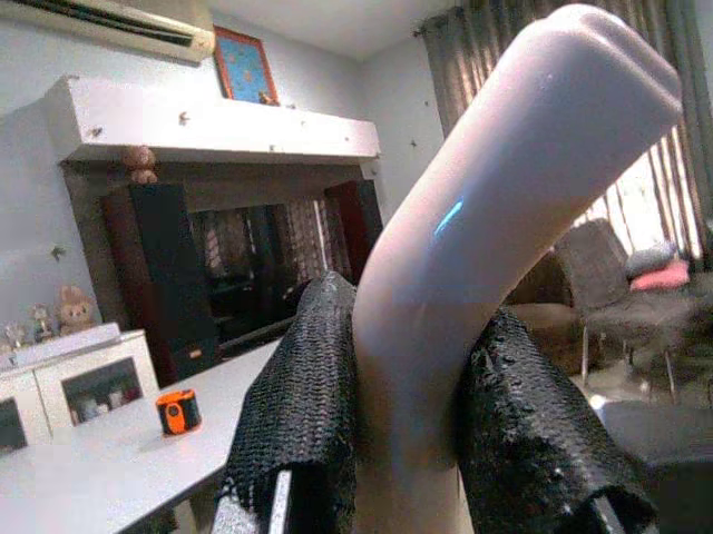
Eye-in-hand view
From the lens, pixel (456,507) is about 8.4 cm away.
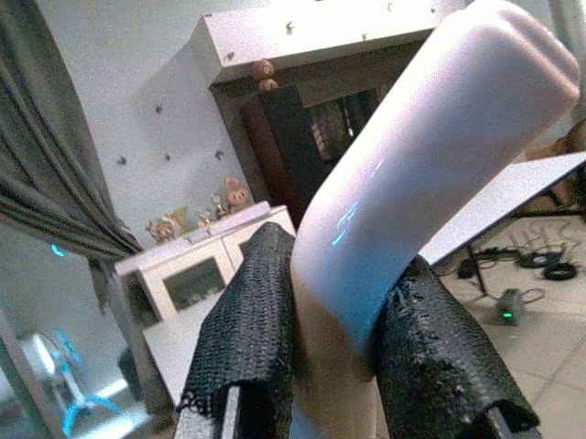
From the lens, pixel (396,330) is about 6.4 cm away.
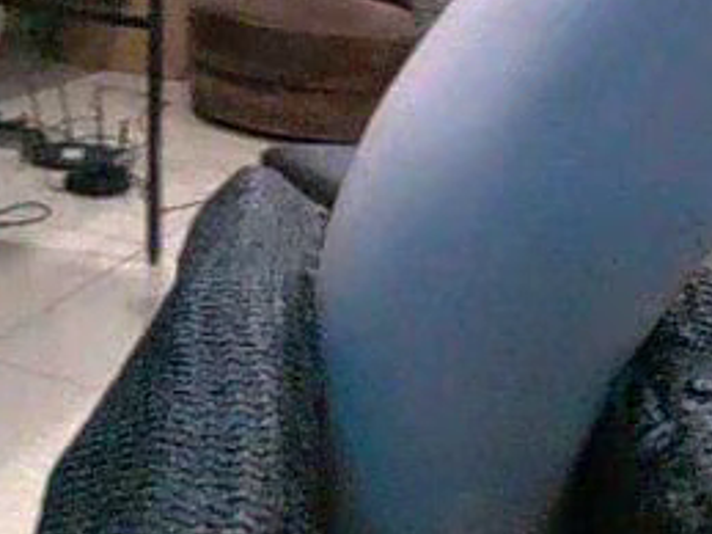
From the lens, pixel (369,469) is about 7.4 cm away.
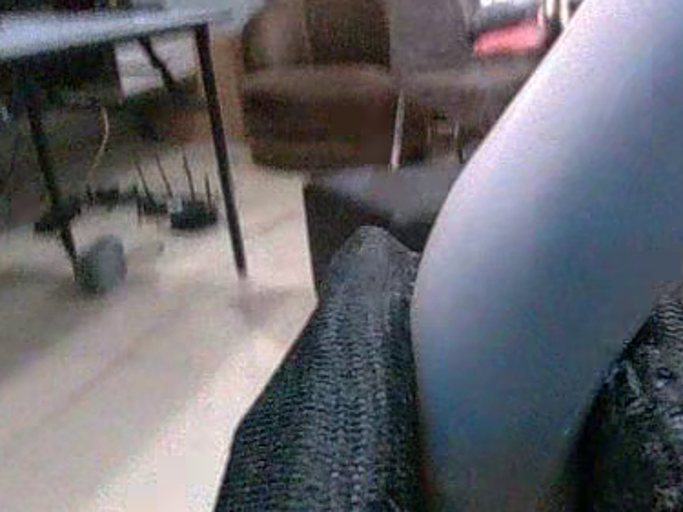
From the lens, pixel (589,494) is about 7.0 cm away.
